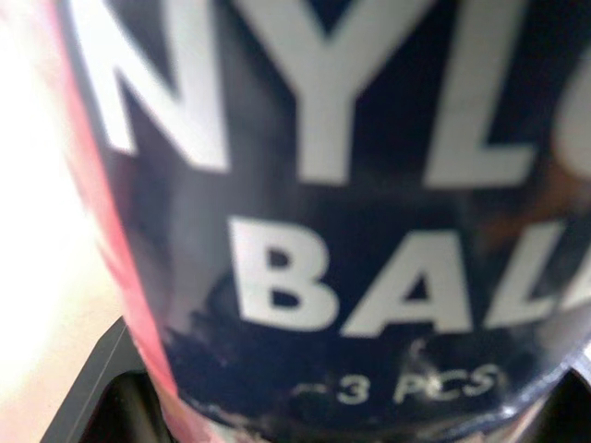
From where the picture was taken, the point at <307, 76> is about four centimetres away.
Measured in 3D, the distance from the point at <307, 76> to the point at <545, 29> is two centimetres.
The point at <106, 360> appears at a camera distance of six centimetres.
As far as I can tell, the point at <82, 56> is four centimetres from the camera.
From where the picture was taken, the point at <252, 282> is about five centimetres away.
